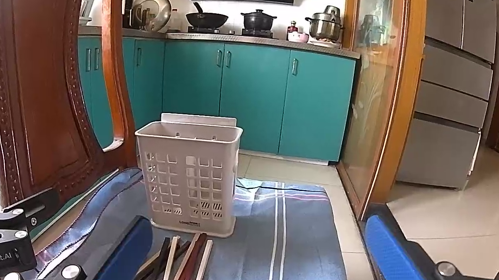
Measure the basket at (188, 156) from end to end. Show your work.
Actual span: about 17.7 cm
Edge pixels: (180, 231), (190, 115)
Span in pixels = sqrt((190 - 180)^2 + (231 - 115)^2) = 116 px
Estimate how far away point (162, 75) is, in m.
1.586
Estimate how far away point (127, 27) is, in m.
1.228
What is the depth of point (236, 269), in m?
0.298
